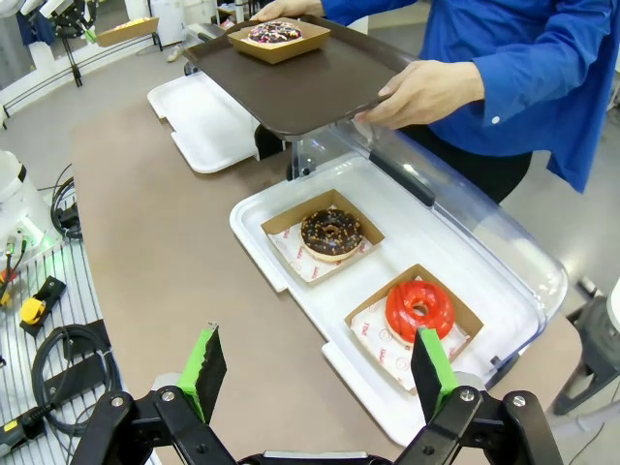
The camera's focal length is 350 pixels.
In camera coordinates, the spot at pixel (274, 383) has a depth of 417mm.
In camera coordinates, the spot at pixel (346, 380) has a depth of 399mm.
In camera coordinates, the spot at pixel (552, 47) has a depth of 355mm.
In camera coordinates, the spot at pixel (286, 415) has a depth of 392mm.
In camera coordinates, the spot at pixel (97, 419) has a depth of 76mm.
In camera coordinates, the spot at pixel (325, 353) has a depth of 417mm.
